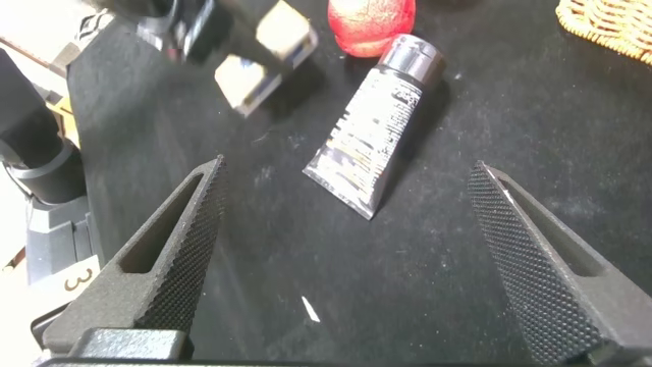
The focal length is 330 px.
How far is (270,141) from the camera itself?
0.323m

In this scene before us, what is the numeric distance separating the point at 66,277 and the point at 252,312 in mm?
318

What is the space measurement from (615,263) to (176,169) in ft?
1.253

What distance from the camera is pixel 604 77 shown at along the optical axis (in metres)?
0.209

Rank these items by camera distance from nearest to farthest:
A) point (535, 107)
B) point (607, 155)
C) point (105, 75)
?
1. point (607, 155)
2. point (535, 107)
3. point (105, 75)

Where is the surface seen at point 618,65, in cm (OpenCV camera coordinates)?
(18.7, -7.7, 20.8)

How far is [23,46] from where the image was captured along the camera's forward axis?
2354mm

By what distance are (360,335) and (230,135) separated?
0.239 meters

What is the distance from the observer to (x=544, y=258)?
0.083 m

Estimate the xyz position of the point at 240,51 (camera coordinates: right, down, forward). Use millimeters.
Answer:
(-66, -108, 262)

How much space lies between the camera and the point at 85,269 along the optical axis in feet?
1.395

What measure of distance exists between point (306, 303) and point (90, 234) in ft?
1.269

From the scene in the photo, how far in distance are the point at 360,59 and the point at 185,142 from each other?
0.218 meters

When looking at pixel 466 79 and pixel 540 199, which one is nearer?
pixel 540 199

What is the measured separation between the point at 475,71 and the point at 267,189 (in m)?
0.197

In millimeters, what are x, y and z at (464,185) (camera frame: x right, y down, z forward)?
(95, -1, 225)

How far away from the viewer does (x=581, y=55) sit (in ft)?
0.724

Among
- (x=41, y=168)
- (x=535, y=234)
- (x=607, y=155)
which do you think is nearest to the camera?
(x=535, y=234)

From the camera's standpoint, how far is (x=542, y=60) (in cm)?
23.1

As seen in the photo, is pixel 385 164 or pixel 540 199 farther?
pixel 385 164

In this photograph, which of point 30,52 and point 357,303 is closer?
point 357,303

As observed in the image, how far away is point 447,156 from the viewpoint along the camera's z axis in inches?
9.34

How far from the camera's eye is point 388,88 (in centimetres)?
23.5
